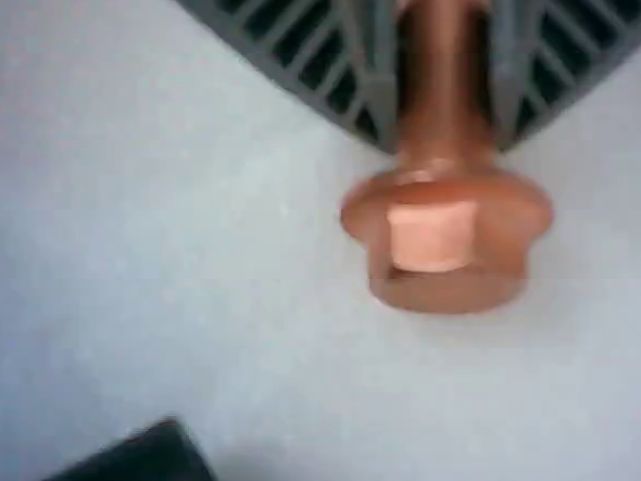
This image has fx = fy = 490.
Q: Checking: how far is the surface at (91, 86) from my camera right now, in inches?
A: 4.5 in
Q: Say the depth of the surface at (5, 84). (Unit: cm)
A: 11.5 cm
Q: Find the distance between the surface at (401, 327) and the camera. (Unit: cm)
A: 13.2 cm
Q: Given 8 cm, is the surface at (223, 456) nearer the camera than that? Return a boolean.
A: false
